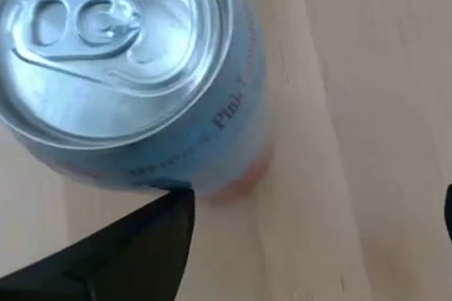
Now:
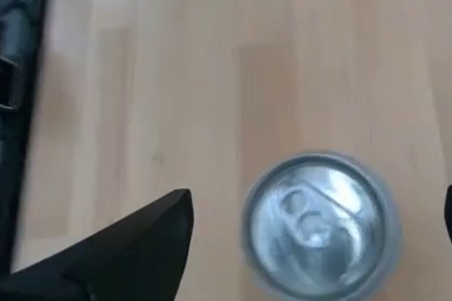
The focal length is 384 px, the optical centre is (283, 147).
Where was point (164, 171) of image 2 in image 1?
out of view
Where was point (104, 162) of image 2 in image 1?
out of view
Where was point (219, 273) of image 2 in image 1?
[31, 234]
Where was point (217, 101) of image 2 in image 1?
hidden
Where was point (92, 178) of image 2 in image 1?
out of view
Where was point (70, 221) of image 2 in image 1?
out of view
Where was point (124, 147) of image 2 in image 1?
out of view
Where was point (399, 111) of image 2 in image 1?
out of view
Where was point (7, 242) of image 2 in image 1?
out of view
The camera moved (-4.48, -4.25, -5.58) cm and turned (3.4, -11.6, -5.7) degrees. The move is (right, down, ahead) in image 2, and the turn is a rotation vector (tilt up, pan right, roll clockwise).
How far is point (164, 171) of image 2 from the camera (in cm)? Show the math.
Match in image 1: out of view, so can't triangulate
Depth by eye ~ 29.1 cm
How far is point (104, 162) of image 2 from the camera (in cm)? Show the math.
Match in image 1: out of view, so can't triangulate
Depth by eye ~ 30.5 cm
